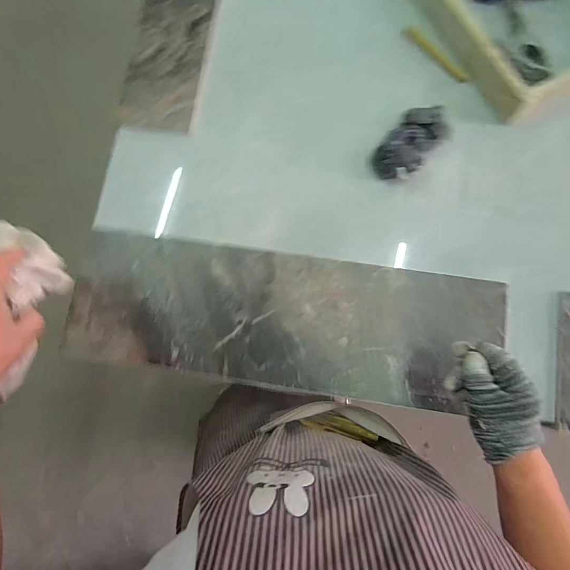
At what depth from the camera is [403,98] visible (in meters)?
0.548

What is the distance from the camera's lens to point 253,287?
50.8 cm

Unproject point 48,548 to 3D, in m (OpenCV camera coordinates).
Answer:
(-0.789, 0.884, 1.164)

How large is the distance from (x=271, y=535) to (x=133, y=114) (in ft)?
1.949

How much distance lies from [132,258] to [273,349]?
0.819 ft

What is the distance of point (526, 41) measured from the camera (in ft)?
1.772

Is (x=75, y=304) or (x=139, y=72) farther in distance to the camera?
(x=139, y=72)

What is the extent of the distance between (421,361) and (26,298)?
485mm

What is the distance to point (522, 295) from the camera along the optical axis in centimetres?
49.5

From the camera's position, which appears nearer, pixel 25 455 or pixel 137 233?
pixel 137 233

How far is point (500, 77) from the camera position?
50.9 cm

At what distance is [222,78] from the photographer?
57.9 centimetres

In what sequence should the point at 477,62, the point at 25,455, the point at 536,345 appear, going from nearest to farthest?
the point at 536,345
the point at 477,62
the point at 25,455

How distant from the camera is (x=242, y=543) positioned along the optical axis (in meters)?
0.245

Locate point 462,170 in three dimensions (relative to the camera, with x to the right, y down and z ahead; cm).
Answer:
(26.8, -17.1, 51.3)

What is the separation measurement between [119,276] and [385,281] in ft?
1.284

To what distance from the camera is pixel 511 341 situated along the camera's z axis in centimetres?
50.3

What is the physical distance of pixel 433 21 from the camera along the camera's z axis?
1.848 feet

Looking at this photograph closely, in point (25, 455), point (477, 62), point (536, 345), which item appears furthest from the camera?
point (25, 455)

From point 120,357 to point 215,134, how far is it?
374 millimetres

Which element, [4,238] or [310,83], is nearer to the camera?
[4,238]

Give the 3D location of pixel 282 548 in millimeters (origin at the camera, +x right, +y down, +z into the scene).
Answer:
(-1, 187, 241)

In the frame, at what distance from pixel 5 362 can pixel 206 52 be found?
54.3 cm
